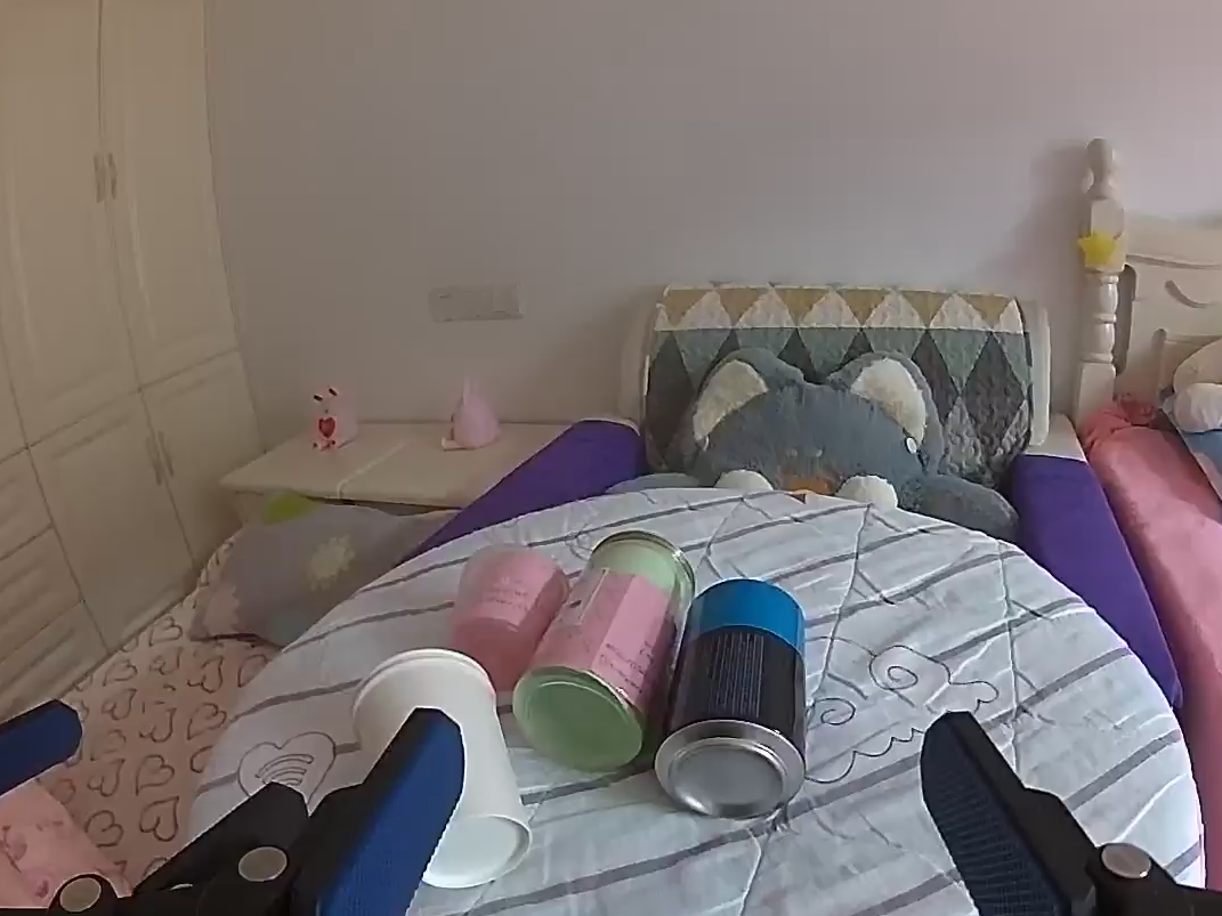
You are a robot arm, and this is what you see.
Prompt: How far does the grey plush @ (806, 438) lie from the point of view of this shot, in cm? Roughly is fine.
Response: roughly 101 cm

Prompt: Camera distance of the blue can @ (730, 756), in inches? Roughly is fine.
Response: roughly 11 in

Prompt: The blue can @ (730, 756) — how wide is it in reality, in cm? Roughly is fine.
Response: roughly 6 cm

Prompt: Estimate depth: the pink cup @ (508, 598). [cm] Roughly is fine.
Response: roughly 38 cm

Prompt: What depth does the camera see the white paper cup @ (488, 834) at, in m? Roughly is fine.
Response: roughly 0.25 m

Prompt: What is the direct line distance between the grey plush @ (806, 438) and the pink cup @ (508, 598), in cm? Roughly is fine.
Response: roughly 71 cm

